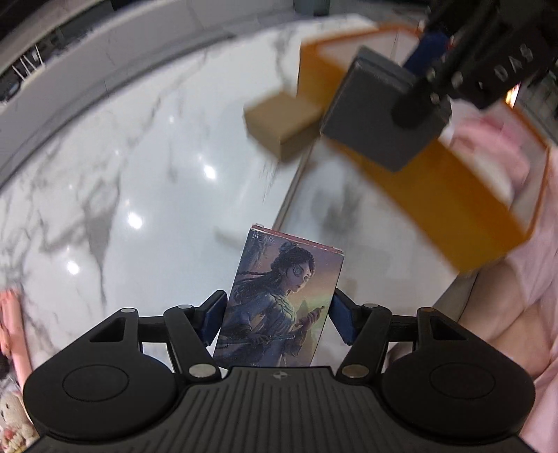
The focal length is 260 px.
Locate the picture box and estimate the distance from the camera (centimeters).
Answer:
[279,303], 12.8 centimeters

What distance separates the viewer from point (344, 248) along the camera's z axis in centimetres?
27.2

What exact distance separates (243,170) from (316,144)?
103mm

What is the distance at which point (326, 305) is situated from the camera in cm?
12.8

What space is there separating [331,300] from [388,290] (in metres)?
0.15

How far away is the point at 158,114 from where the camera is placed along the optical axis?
365mm

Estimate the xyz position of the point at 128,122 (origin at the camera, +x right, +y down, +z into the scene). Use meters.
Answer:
(-0.256, -0.189, 0.362)

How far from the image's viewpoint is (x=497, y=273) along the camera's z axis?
240 millimetres

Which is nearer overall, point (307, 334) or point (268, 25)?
point (307, 334)

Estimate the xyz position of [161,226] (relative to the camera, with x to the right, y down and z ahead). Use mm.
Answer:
(-137, -7, 284)

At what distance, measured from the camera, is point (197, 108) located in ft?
1.20

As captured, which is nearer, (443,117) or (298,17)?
(443,117)

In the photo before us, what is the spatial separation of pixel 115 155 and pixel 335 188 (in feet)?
1.07

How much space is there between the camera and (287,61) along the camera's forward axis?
420mm

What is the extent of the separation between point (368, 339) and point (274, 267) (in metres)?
0.07

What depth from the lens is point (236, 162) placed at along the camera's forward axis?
319 millimetres

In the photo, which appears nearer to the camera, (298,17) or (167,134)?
(167,134)

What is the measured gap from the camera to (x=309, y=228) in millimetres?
282
